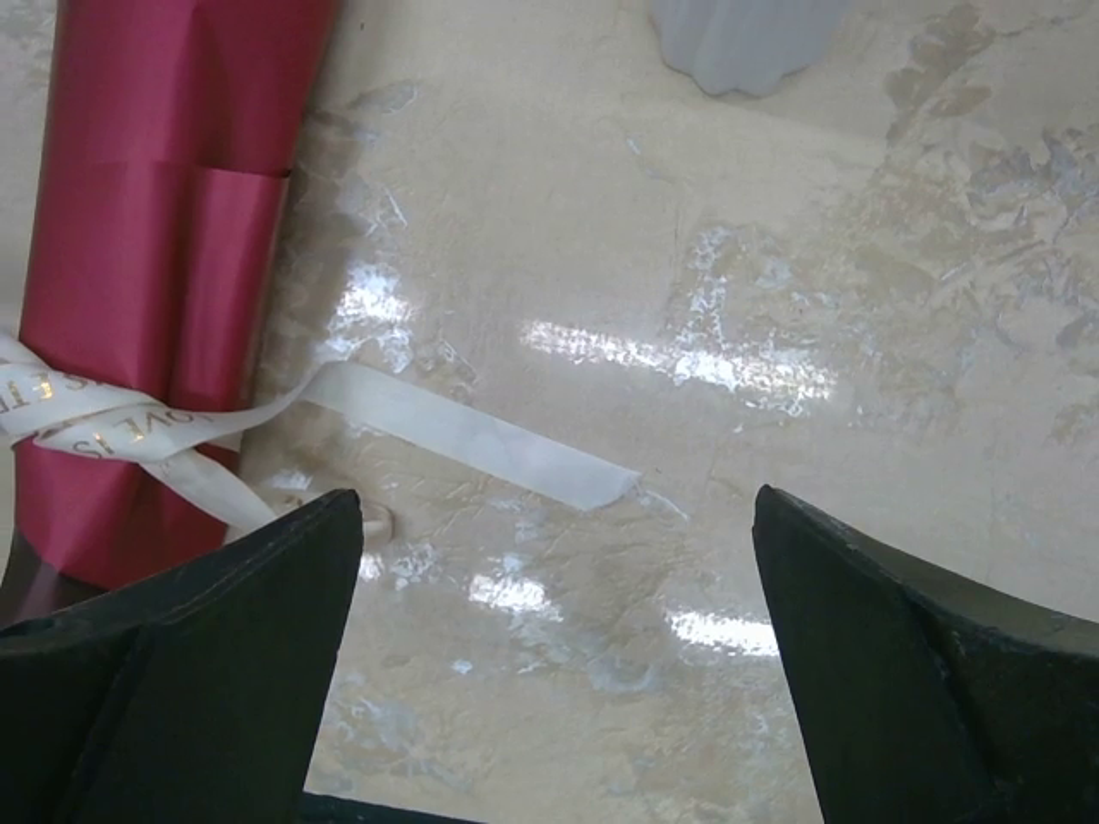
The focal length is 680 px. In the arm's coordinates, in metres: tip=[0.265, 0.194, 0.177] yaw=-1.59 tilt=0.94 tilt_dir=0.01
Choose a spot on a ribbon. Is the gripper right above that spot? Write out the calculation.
Ribbon: at (78, 416)
Spot straight below the gripper: (575, 485)
Error right in the picture ≈ -0.172 m
Error up in the picture ≈ 0.025 m
Picture right, in the arm's axes = (cos(yaw), sin(yaw)) = (cos(-1.59), sin(-1.59)) = (-0.019, -1.000)
Picture up, in the arm's axes = (-sin(yaw), cos(yaw)) = (1.000, -0.019)
Move = error right × picture right + error up × picture up = -0.172 × (-0.019, -1.000) + 0.025 × (1.000, -0.019) = (0.028, 0.172) m
New position = tip + move = (0.265, 0.194) + (0.028, 0.172) = (0.293, 0.366) m
Distance to move = √(0.028² + 0.172²) = 0.174 m
Lined up (within 0.02 m)? 0.174 ≥ 0.02, so no
